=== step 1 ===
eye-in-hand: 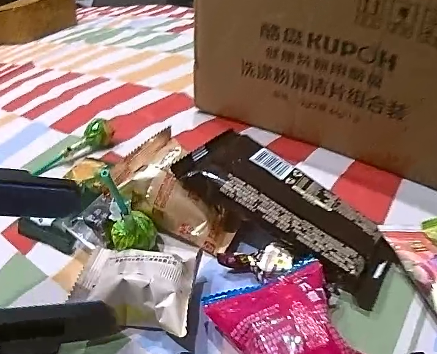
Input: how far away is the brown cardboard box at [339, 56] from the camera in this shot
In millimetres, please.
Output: 245
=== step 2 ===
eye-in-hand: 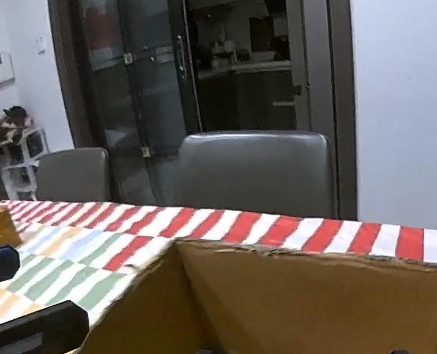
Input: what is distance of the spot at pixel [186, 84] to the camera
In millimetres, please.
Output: 1684
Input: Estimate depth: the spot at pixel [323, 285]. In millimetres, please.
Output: 263
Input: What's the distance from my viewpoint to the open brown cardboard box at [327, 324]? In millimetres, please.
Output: 275
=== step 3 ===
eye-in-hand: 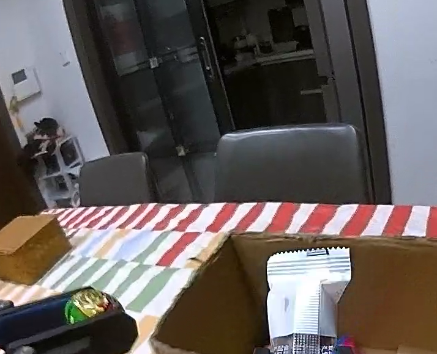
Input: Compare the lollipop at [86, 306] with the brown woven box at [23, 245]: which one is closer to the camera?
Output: lollipop
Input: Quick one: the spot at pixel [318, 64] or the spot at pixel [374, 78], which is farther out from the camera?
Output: spot at pixel [318, 64]
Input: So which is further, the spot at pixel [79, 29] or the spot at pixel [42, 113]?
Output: spot at pixel [42, 113]
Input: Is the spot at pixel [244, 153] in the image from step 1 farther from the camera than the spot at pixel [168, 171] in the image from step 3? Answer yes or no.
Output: no
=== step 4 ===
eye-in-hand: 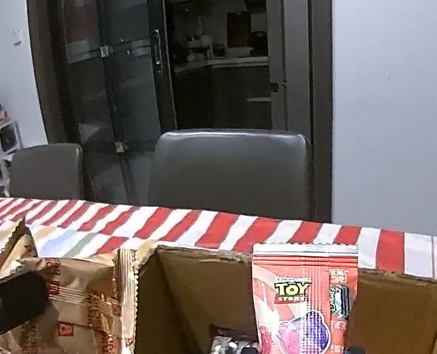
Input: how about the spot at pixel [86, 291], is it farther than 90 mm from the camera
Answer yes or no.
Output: yes
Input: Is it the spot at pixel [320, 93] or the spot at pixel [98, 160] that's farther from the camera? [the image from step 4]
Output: spot at pixel [98, 160]
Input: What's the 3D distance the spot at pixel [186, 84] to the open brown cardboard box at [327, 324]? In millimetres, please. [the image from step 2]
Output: 1529
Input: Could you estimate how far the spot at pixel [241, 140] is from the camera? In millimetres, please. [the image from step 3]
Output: 903
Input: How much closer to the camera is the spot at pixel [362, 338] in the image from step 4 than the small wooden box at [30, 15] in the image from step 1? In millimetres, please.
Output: 471
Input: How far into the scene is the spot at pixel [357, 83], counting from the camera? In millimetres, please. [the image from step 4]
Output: 1194
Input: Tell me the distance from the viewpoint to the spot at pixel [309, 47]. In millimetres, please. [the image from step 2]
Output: 1451
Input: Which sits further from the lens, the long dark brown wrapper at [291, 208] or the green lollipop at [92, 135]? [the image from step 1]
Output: green lollipop
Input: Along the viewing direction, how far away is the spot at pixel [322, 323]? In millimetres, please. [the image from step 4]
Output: 111
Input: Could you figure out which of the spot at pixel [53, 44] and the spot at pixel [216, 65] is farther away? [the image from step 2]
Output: spot at pixel [216, 65]
